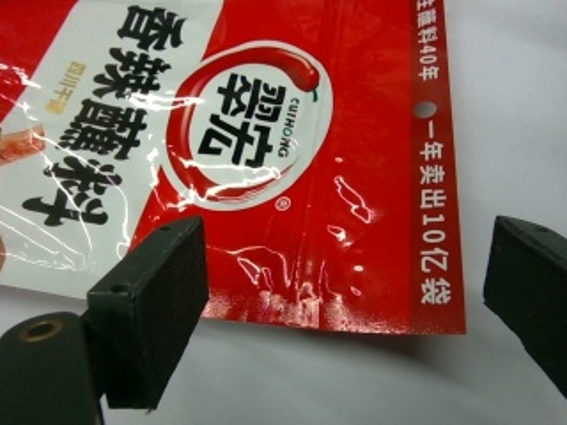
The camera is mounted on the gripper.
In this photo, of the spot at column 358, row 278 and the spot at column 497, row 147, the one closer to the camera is the spot at column 358, row 278.
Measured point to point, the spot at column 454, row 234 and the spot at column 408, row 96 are 0.059 m apart.
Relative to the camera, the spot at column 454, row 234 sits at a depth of 0.104 m.
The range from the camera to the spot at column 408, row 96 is 0.137 m.
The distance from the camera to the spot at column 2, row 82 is 0.153 m.
